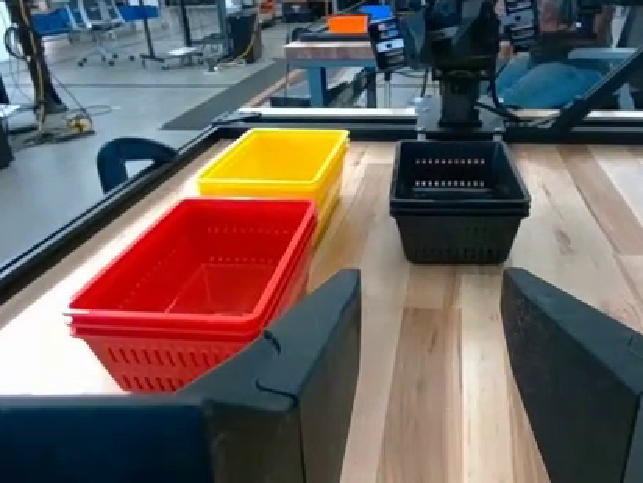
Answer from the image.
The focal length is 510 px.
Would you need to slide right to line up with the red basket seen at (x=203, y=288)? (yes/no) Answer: No
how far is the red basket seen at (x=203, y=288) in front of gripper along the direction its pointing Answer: About 250 mm, forward only.
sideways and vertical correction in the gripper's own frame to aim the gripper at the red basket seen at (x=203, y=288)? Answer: Go 158 mm to the left and 139 mm down.
